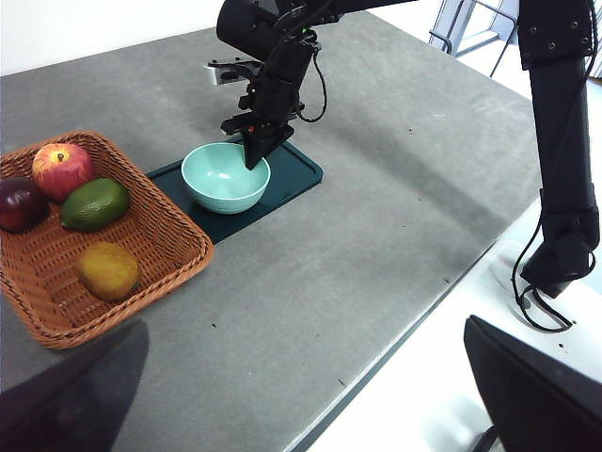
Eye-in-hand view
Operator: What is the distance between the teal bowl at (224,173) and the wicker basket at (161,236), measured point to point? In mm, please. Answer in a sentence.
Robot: The teal bowl at (224,173) and the wicker basket at (161,236) sit about 153 mm from each other.
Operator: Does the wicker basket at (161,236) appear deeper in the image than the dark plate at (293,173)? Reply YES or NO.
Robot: NO
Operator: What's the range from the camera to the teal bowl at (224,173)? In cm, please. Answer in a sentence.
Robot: The distance between the lens and the teal bowl at (224,173) is 64.4 cm.
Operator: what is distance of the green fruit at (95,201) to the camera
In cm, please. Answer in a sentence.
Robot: Measured from the camera, the green fruit at (95,201) is 51.9 cm away.
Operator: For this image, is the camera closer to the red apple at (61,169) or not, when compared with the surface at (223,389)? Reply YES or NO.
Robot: NO
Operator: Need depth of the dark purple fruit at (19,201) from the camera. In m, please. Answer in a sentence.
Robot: Relative to the camera, the dark purple fruit at (19,201) sits at a depth of 0.499 m.
